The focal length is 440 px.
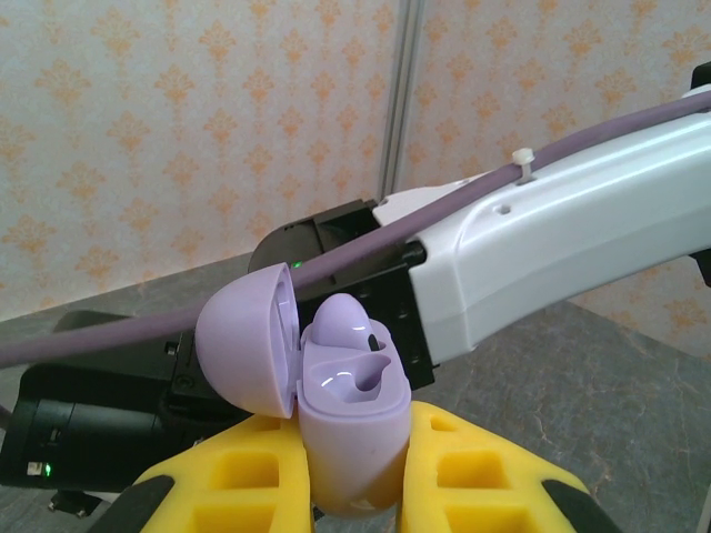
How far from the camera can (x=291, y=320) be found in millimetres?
93

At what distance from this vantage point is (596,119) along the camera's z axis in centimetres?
70.1

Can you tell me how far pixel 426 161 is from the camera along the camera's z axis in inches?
37.63

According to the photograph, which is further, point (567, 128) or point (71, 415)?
point (567, 128)

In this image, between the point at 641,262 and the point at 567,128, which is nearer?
the point at 641,262

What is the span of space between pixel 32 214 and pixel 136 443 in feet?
1.776

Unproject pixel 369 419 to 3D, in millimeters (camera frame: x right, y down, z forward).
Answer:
(3, 24, 68)

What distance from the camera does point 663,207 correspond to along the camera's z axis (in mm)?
165

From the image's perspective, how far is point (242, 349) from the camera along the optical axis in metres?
0.069

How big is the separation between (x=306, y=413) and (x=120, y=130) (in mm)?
653

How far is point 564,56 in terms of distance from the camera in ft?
2.322

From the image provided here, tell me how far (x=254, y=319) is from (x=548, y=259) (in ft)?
0.427

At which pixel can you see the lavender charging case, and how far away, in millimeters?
(358,414), 69 millimeters

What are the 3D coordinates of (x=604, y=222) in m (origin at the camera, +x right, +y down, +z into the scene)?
(0.096, -0.017, 0.163)

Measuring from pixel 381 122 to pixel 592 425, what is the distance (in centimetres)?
71.3

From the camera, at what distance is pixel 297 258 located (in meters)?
0.170

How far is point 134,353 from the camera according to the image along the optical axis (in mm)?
165

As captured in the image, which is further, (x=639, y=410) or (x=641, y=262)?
(x=639, y=410)
